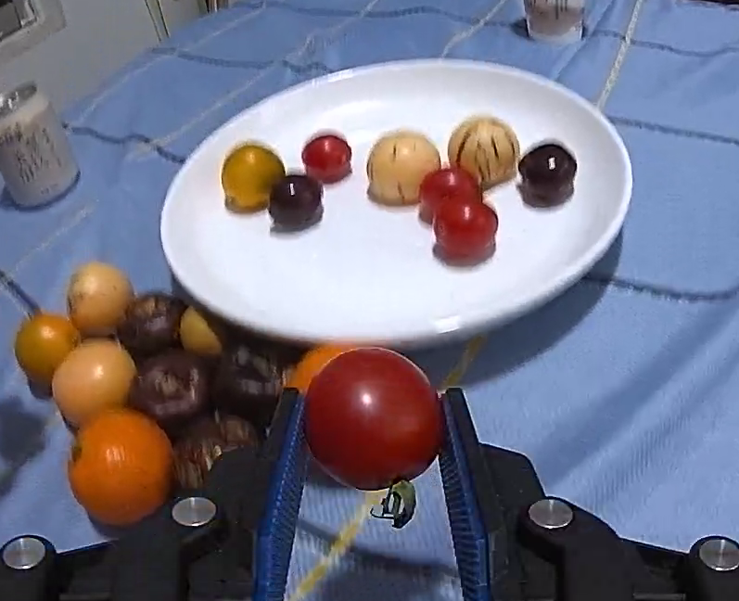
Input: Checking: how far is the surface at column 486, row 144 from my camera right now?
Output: Roughly 30.1 centimetres.
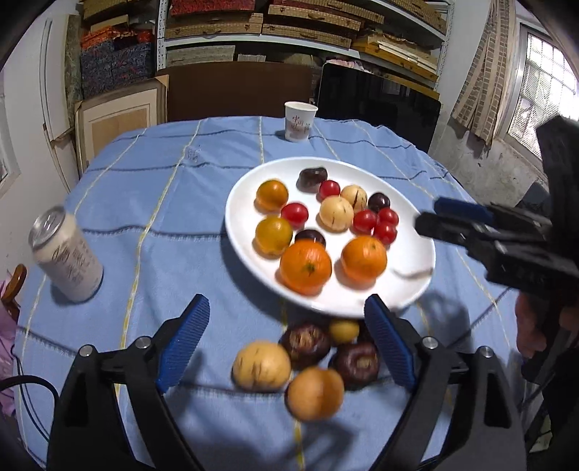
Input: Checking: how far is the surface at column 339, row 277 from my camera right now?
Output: Roughly 22.1 centimetres.
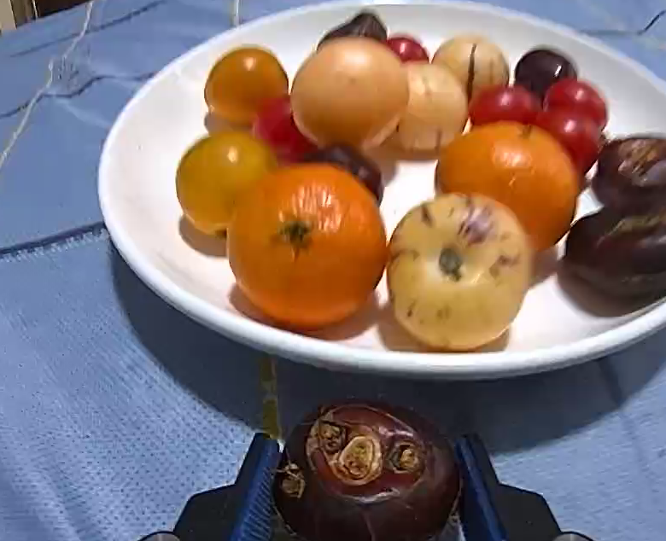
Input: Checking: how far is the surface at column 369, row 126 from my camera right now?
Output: Roughly 18.3 centimetres.
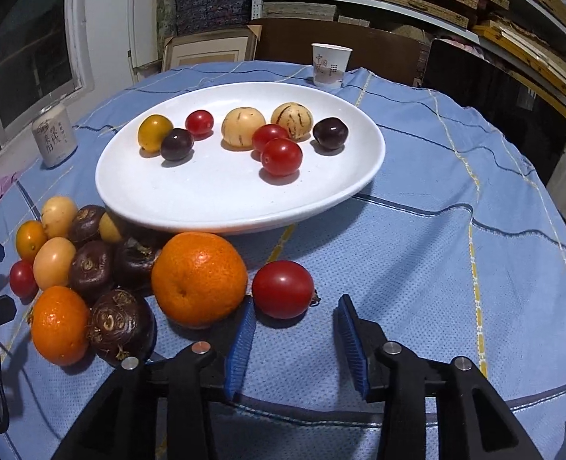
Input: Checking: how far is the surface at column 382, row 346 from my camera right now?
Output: Roughly 7.4 centimetres.
